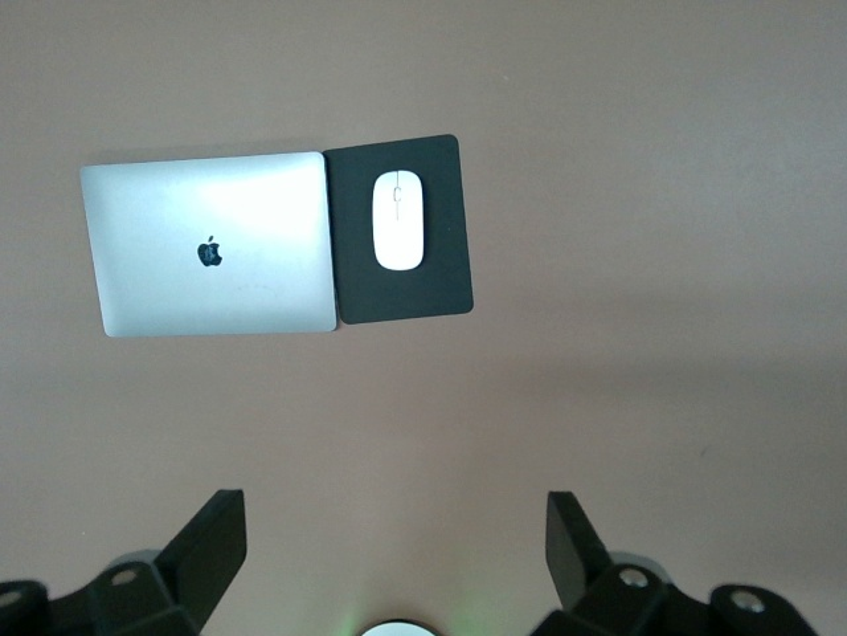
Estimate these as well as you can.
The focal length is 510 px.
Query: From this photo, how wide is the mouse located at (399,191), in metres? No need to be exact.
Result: 0.06 metres.
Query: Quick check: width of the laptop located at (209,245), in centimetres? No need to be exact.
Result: 21 centimetres.
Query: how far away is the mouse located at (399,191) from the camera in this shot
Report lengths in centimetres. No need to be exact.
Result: 59 centimetres.
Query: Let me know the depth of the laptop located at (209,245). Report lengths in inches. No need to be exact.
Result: 24 inches.
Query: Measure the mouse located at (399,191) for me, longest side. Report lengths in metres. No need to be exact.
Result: 0.12 metres.
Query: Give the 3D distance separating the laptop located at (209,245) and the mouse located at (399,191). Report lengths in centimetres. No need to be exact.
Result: 24 centimetres.
